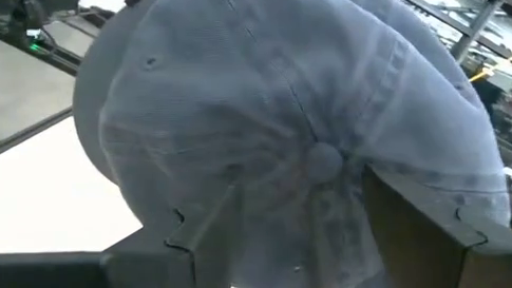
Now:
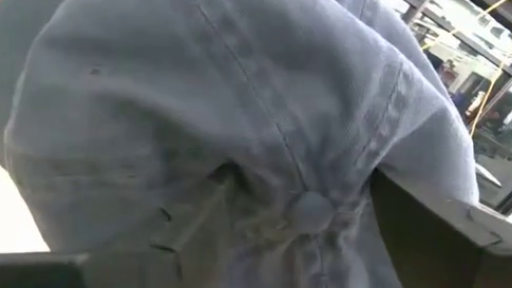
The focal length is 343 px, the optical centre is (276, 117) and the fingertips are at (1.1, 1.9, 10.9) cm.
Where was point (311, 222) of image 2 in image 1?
[324, 170]
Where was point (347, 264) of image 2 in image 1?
[358, 216]
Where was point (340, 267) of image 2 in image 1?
[353, 217]
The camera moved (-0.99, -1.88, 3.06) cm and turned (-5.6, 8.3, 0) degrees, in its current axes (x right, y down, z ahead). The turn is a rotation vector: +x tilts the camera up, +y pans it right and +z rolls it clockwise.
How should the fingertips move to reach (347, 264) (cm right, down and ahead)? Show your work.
Same point in image 1: (358, 216)
Lens distortion: small
Without the rotation = (358, 216) rotated by (5.6, -8.3, 0) degrees = (306, 179)
Parallax in y = 179 - 264 = -85 px
Pixels from centre = 179 - 117 = 62 px
Depth = (focal length * move down - pixels from centre * move ahead) / parallax = (343 * (-1.88) - 62 * 3.06) / (-85) = (-644.84 - 189.72) / (-85) = -834.56 / (-85) = 9.8 cm
Right of the camera = (x - centre x) * depth / focal length = (347 - 276) * 9.8 / 343 = 2.0 cm
Down from the camera = (y - centre y) * depth / focal length = (264 - 117) * 9.8 / 343 = 4.2 cm
From the fingertips = (right, down, depth) - fingertips = (2.0, 4.2, 9.8) - (1.1, 1.9, 10.9) = (0.9, 2.3, -1.1) cm
Between the fingers? no
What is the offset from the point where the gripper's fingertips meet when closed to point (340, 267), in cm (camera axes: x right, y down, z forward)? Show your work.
Same point in image 1: (353, 217)
Lens distortion: small
Without the rotation = (353, 217) rotated by (5.6, -8.3, 0) degrees = (301, 180)
Parallax in y = 180 - 267 = -87 px
Pixels from centre = 180 - 117 = 63 px
Depth = (focal length * move down - pixels from centre * move ahead) / parallax = (343 * (-1.88) - 63 * 3.06) / (-87) = (-644.84 - 192.78) / (-87) = -837.62 / (-87) = 9.6 cm
Right of the camera = (x - centre x) * depth / focal length = (340 - 276) * 9.6 / 343 = 1.8 cm
Down from the camera = (y - centre y) * depth / focal length = (267 - 117) * 9.6 / 343 = 4.2 cm
From the fingertips = (right, down, depth) - fingertips = (1.8, 4.2, 9.6) - (1.1, 1.9, 10.9) = (0.7, 2.3, -1.3) cm
Between the fingers? maybe
